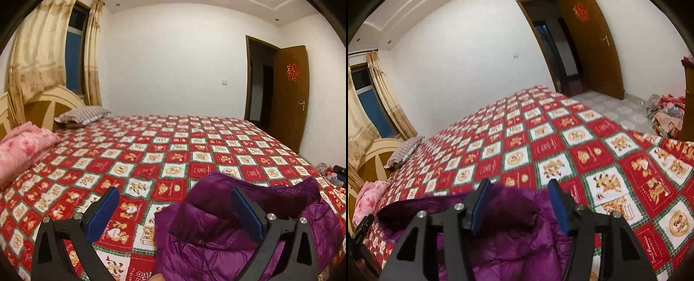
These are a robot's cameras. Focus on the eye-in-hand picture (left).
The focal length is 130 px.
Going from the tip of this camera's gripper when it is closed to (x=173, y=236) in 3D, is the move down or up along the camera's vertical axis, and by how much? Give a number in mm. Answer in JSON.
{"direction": "down", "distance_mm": 123}

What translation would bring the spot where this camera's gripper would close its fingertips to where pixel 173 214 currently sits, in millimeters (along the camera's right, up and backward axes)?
(-2, -100, -120)

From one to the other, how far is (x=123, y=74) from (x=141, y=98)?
0.55 meters

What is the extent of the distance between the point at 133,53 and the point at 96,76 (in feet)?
2.38

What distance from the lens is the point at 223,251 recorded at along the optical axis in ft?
0.56

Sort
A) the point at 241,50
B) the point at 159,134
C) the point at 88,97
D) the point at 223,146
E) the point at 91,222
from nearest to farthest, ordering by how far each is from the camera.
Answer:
1. the point at 91,222
2. the point at 223,146
3. the point at 159,134
4. the point at 88,97
5. the point at 241,50

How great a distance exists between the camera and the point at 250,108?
11.606ft

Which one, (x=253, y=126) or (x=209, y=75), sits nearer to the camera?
(x=253, y=126)

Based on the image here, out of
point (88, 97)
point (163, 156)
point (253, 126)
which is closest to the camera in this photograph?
point (163, 156)

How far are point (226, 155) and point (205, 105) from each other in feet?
5.74

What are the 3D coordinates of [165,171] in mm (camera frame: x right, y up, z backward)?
(-31, -76, -438)

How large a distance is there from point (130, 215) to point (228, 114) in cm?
227.6

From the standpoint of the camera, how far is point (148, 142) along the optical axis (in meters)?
0.67

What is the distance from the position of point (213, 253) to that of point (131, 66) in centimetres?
233.8

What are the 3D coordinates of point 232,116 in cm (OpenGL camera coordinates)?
(104.5, 57.2, -215.8)

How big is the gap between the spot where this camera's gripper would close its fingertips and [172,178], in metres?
0.28

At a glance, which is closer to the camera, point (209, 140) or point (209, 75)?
point (209, 140)

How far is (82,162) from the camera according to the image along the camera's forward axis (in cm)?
46.7

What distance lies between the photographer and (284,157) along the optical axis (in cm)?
50.4

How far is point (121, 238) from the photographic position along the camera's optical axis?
214 millimetres

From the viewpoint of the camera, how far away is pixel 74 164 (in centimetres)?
45.4

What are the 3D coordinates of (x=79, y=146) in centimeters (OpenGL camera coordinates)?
(-53.7, 1.5, -61.9)

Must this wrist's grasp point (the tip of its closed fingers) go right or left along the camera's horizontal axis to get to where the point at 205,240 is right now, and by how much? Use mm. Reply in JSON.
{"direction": "right", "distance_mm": 53}

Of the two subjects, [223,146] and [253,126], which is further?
[253,126]

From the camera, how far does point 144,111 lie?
211.6cm

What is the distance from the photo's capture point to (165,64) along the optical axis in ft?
5.88

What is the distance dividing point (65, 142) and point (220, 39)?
2503 millimetres
